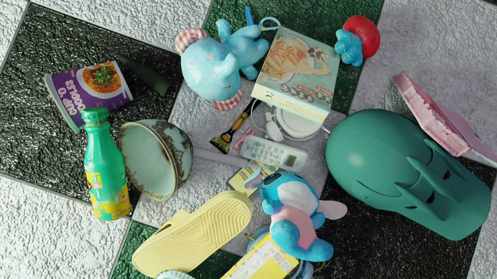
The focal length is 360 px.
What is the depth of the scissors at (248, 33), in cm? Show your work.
Opposite edges: (247, 6), (247, 69)
True size across the line of sight ≈ 13.5 cm
Size in the image = 69 - 6 = 63 px
Depth = focal length · true size / size in the image = 360 · 13.5 / 63 = 77.1 cm
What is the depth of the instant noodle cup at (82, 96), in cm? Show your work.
Opposite edges: (57, 106), (120, 70)
True size across the line of sight ≈ 13.9 cm
Size in the image = √((120 - 57)² + (106 - 70)²) = 73 px
Depth = focal length · true size / size in the image = 360 · 13.9 / 73 = 68.5 cm
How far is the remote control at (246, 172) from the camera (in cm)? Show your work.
Opposite edges: (226, 184), (278, 168)
True size across the line of sight ≈ 11.3 cm
Size in the image = √((278 - 226)² + (184 - 168)²) = 54 px
Depth = focal length · true size / size in the image = 360 · 11.3 / 54 = 75.3 cm
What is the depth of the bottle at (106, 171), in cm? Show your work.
Opposite edges: (92, 107), (115, 219)
True size across the line of sight ≈ 21.2 cm
Size in the image = √((115 - 92)² + (219 - 107)²) = 114 px
Depth = focal length · true size / size in the image = 360 · 21.2 / 114 = 66.9 cm
